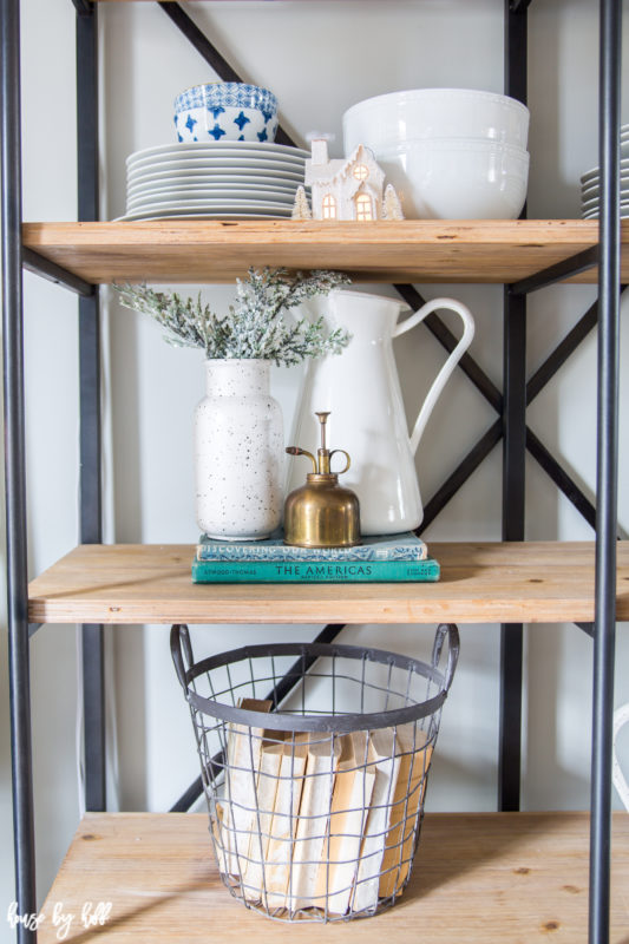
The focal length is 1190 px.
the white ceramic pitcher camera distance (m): 1.5
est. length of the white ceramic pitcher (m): 0.3
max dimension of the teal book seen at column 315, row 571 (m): 0.3
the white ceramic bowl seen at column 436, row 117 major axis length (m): 0.2
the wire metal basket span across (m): 0.3
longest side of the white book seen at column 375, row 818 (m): 0.2
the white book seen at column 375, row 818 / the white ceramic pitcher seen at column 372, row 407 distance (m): 0.5
